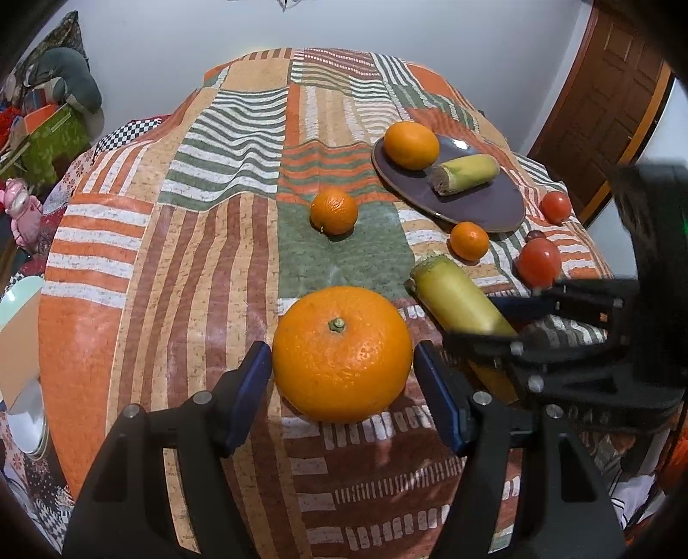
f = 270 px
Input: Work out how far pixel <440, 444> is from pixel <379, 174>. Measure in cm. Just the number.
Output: 24.2
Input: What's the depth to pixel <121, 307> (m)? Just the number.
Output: 0.141
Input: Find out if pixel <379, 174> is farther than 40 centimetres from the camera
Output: No.
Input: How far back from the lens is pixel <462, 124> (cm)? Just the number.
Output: 44.5
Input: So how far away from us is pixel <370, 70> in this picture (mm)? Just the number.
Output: 477
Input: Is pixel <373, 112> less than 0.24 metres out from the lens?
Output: No.
